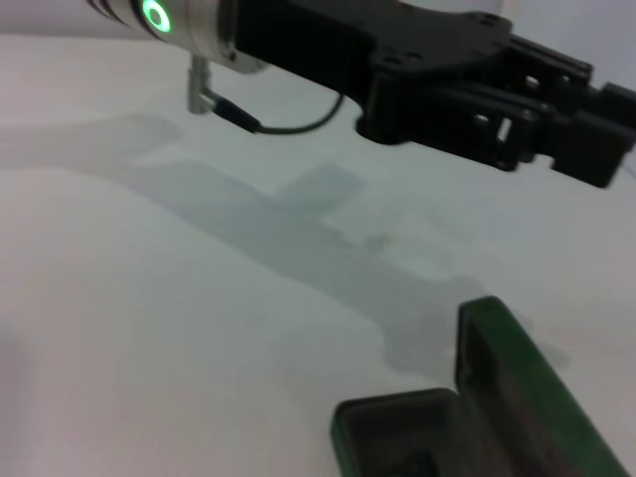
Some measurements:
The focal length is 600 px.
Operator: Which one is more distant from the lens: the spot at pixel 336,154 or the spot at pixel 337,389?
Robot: spot at pixel 336,154
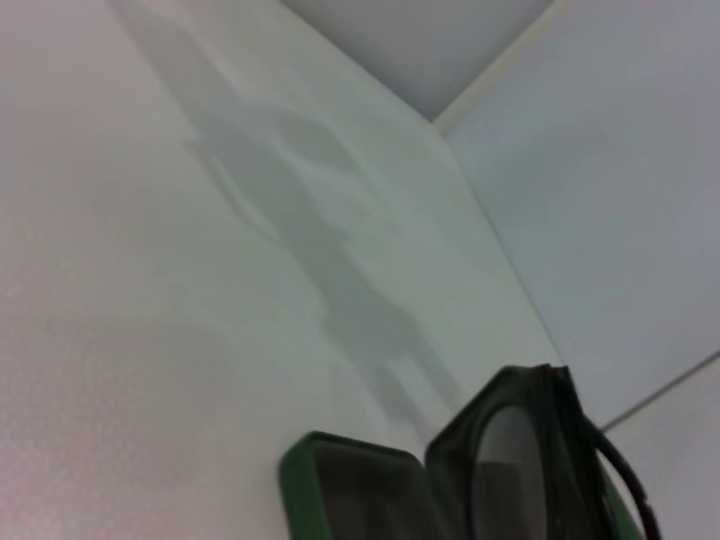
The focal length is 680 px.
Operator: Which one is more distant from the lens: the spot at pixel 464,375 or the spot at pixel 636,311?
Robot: spot at pixel 636,311
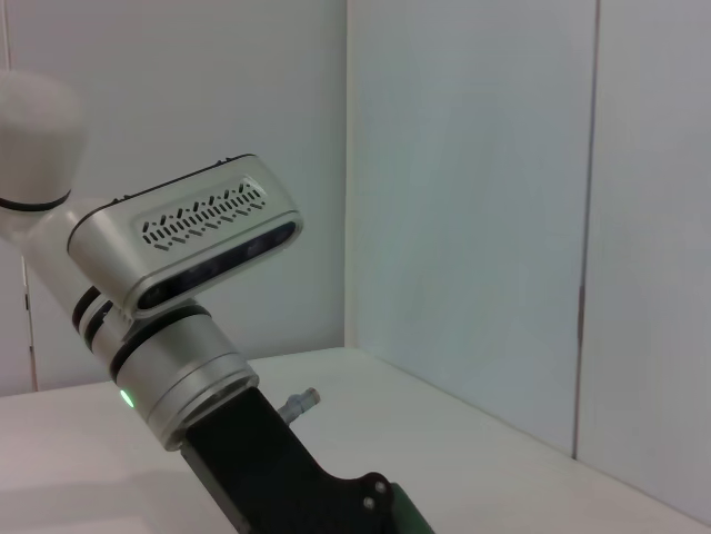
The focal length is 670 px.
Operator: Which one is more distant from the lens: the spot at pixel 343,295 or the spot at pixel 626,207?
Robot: spot at pixel 343,295
